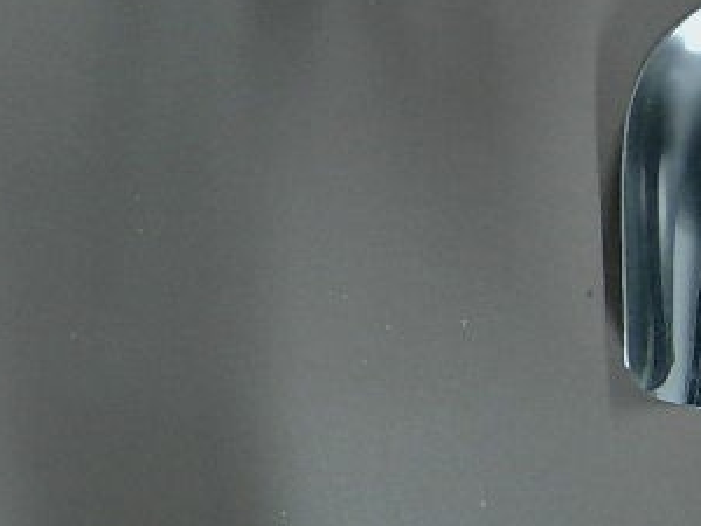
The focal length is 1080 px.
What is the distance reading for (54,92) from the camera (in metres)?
0.39

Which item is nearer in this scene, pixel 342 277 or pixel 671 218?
pixel 671 218

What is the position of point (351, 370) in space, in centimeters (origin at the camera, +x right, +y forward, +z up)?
(0.0, 38.9, -3.8)

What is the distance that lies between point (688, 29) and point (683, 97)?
22mm

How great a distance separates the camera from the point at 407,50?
0.38 m

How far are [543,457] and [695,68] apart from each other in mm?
144

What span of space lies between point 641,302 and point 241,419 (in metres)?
0.14

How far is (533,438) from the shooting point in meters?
0.39

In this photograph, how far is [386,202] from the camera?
1.266 ft

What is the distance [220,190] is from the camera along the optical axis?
38.6 cm

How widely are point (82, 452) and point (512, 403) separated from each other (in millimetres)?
154

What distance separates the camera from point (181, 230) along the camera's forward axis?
38.7 cm

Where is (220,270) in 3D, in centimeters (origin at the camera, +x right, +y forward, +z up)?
(-4.7, 38.7, -0.2)

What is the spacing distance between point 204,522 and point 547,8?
0.22 m

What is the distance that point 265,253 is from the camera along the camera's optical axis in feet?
1.27

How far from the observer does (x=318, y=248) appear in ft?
1.27

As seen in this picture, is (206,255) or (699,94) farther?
(206,255)

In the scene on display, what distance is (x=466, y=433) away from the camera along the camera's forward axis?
0.39 metres

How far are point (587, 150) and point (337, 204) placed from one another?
91mm

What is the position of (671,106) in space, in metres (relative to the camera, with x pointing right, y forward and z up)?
(0.103, 0.349, 0.051)

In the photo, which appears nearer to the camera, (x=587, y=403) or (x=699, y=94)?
(x=699, y=94)
